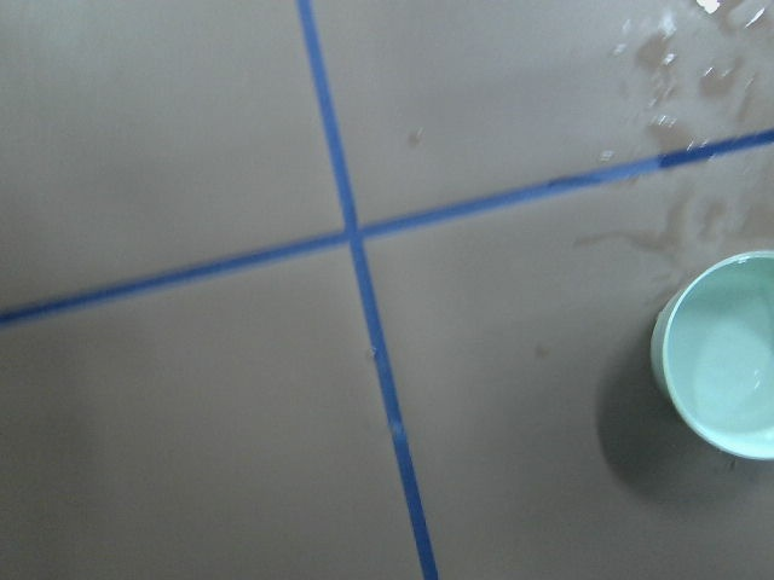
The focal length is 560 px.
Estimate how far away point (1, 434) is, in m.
0.38
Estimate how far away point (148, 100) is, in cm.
39.0
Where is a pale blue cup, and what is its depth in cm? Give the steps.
Position in the image: (714, 335)
Opposite edges: (712, 267), (712, 444)
Apparent size = 444 - 267 = 177 px
Physical size ≈ 11.4 cm
Depth = focal length · physical size / apparent size = 560 · 11.4 / 177 = 36.1 cm
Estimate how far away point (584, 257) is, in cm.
37.8
